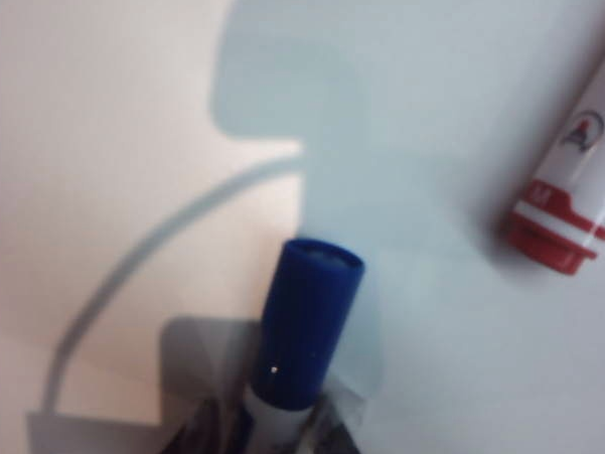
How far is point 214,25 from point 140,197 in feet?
0.127

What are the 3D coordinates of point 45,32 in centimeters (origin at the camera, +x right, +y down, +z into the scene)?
(-5.3, -4.0, 9.5)

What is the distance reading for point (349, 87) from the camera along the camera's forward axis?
87 millimetres

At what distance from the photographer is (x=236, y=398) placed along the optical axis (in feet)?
0.349

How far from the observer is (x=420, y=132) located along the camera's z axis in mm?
87

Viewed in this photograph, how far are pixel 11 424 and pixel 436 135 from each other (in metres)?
0.124

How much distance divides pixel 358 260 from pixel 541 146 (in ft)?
0.131

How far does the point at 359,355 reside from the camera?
0.099m

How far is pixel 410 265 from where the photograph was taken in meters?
0.093

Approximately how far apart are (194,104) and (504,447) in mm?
97

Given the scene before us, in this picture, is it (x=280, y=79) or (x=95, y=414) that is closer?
(x=280, y=79)

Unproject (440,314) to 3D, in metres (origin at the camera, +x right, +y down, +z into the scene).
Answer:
(0.028, 0.018, 0.094)

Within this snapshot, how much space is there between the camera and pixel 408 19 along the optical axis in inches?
3.27

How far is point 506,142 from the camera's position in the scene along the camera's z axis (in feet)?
0.278

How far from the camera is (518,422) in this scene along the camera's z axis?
96 mm

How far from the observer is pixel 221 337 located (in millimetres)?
103

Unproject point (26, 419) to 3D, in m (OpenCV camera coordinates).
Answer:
(-0.069, 0.048, 0.117)

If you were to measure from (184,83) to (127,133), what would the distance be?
0.054 feet

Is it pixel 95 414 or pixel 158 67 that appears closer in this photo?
pixel 158 67

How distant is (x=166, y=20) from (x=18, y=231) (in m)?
0.058
